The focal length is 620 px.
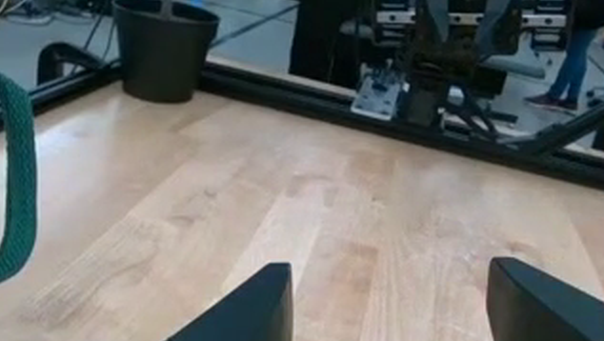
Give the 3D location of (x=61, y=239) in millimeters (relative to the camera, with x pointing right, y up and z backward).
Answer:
(-160, -46, -419)

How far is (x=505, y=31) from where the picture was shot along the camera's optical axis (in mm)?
562

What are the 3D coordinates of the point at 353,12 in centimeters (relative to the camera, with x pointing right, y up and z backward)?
(8.9, 27.1, -105.8)

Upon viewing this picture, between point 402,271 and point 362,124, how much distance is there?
31.5 cm

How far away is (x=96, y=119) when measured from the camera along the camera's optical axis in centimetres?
62.1

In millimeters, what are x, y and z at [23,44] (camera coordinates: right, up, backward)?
(-1655, 750, -3743)

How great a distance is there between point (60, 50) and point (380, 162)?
15.10 inches

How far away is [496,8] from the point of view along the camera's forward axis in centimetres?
55.8

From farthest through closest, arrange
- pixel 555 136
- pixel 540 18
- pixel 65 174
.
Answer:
pixel 555 136 > pixel 540 18 > pixel 65 174

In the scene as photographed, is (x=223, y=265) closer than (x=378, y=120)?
Yes

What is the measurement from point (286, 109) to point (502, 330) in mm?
669

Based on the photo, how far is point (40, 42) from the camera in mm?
3860

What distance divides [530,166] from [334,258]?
364 millimetres

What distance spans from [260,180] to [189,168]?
6.4 centimetres

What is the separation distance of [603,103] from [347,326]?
0.468m

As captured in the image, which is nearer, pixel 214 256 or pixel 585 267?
pixel 214 256

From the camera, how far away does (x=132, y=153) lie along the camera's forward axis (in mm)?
566

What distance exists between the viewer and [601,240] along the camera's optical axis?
1.883 feet

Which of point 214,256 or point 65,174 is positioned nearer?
point 214,256

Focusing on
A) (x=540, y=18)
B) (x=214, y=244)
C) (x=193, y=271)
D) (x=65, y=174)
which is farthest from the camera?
(x=540, y=18)

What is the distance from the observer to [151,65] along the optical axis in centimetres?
67.9

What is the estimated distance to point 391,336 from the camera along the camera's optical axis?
1.256 feet

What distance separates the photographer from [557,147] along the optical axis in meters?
0.712
